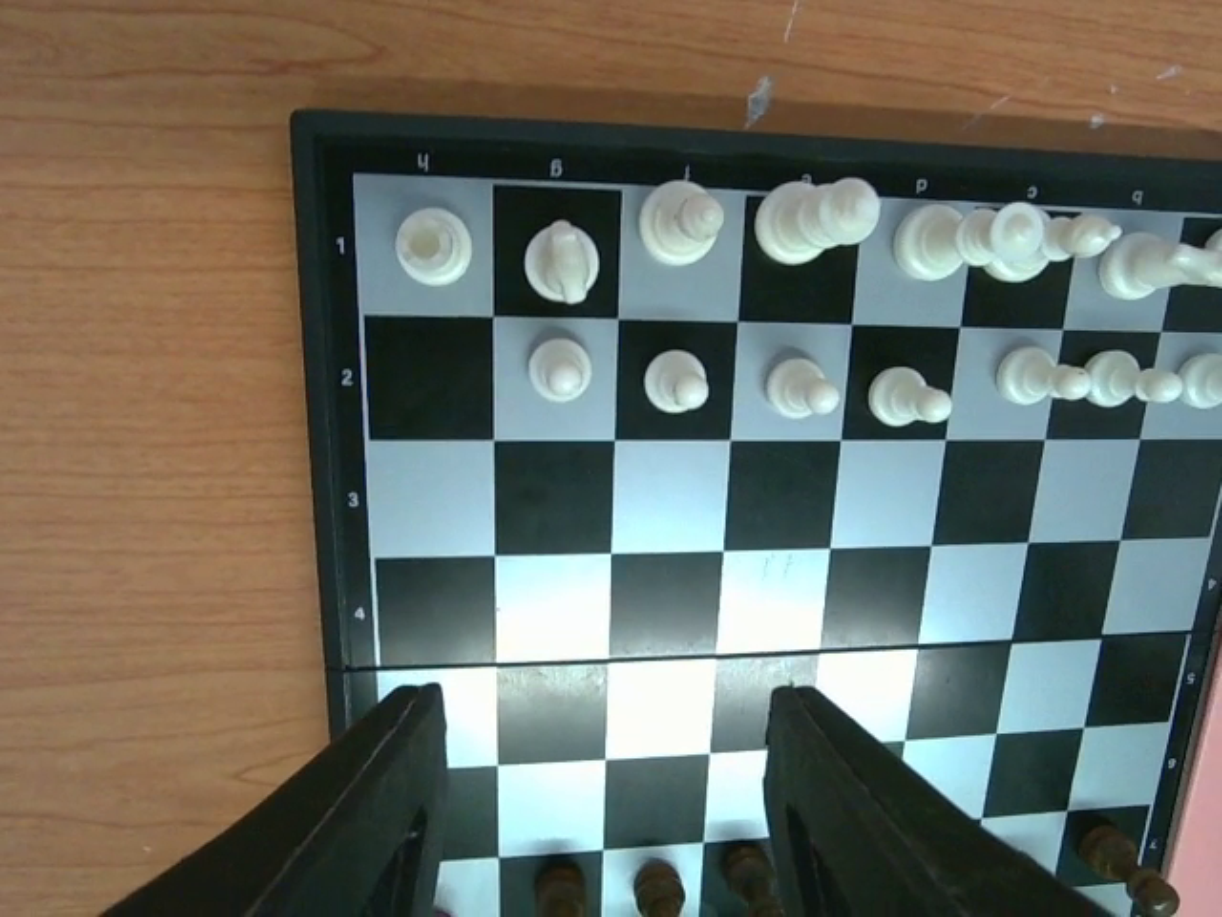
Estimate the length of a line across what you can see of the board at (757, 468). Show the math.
Real size ≈ 20.3 cm
Endpoints: (757, 136), (757, 837)
Size in pixels = 837 − 136 = 701 px
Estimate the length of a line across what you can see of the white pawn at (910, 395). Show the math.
Real size ≈ 1.4 cm
Endpoints: (910, 369), (910, 423)
Size in pixels = 423 − 369 = 54 px
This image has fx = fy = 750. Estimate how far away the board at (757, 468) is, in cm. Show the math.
Distance = focal length × real size / size in pixels = 750 × 20.3 / 701 = 21.7 cm
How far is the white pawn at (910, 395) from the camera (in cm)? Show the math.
Distance = focal length × real size / size in pixels = 750 × 1.4 / 54 = 19.4 cm
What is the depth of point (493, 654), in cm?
20.7
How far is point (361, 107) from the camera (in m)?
0.186
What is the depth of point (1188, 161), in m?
0.202
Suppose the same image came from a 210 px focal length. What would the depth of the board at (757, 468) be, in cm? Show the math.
Distance = focal length × real size / size in pixels = 210 × 20.3 / 701 = 6.1 cm
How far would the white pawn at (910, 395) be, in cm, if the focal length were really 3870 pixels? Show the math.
Distance = focal length × real size / size in pixels = 3870 × 1.4 / 54 = 100.3 cm
